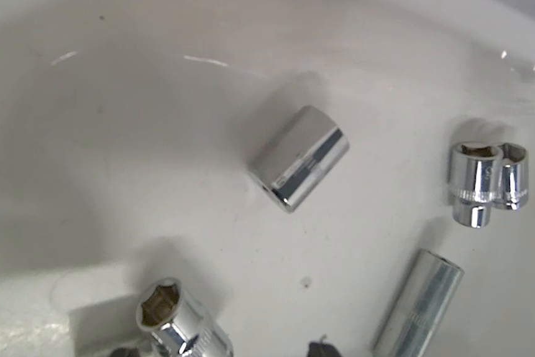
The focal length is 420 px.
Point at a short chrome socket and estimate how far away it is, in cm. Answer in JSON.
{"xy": [174, 319], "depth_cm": 11.5}
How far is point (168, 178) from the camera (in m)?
0.111
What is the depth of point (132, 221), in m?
0.110
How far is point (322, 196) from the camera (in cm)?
13.6
